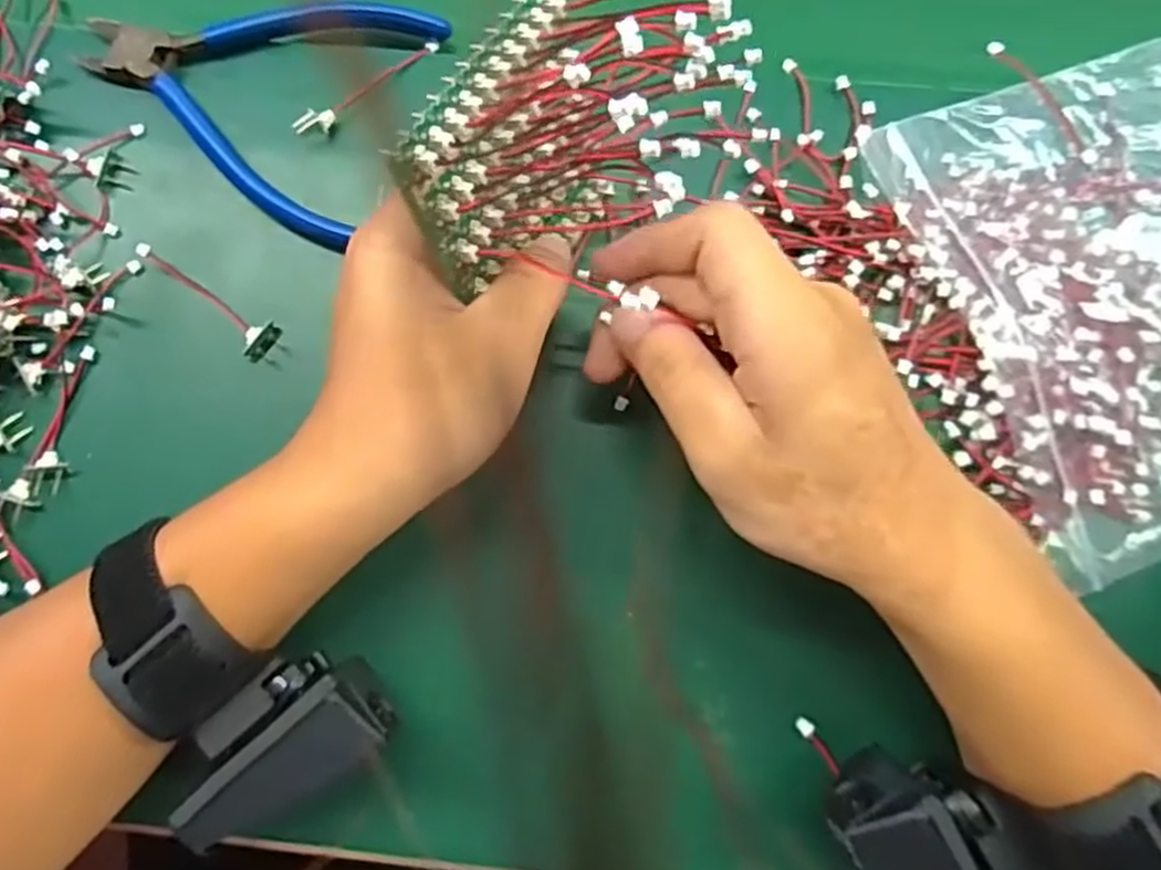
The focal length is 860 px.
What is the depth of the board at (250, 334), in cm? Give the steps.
Edge pixels: (139, 244), (266, 357)
Actual span ≈ 6.4 cm
Span in pixels = sqrt((266 - 139)^2 + (357 - 244)^2) = 170 px
Distance = focal length * actual span / span in pixels = 860 * 6.4 / 170 = 32.4 cm
